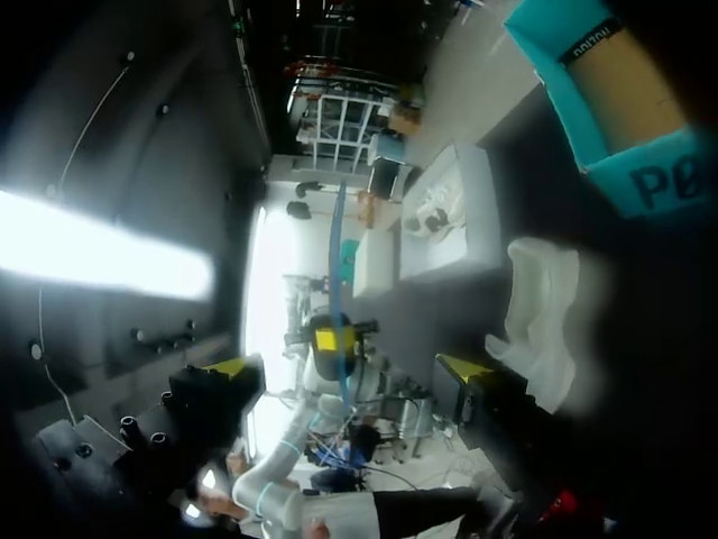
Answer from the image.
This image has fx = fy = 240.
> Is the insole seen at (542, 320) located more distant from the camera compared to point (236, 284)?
No
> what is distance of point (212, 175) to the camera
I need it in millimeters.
3280 mm
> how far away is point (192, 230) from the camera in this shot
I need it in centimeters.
308.1 cm
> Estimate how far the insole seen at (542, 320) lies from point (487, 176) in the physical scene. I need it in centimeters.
35.3 cm
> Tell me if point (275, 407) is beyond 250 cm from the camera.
Yes
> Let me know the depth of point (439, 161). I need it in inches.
20.9 in
